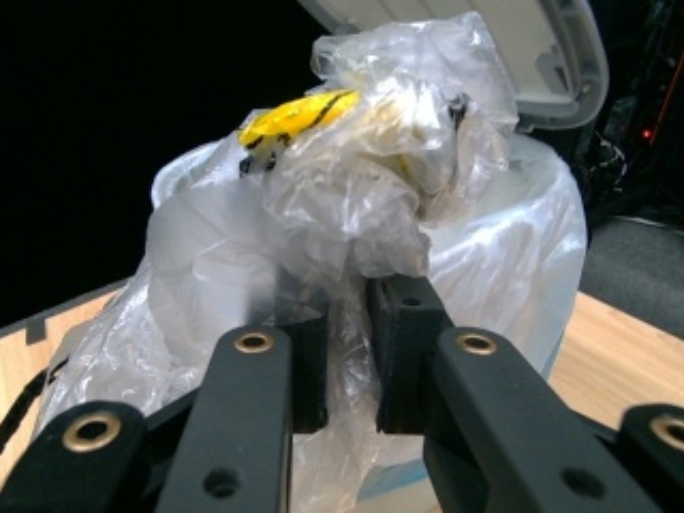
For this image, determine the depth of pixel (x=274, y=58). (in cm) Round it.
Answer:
124
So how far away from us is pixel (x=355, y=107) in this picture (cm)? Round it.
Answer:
9
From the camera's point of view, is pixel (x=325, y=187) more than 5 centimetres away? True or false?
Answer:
true
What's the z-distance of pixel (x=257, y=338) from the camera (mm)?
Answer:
77
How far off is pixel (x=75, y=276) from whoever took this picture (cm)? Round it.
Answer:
125
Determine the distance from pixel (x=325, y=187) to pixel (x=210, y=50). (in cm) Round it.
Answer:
122
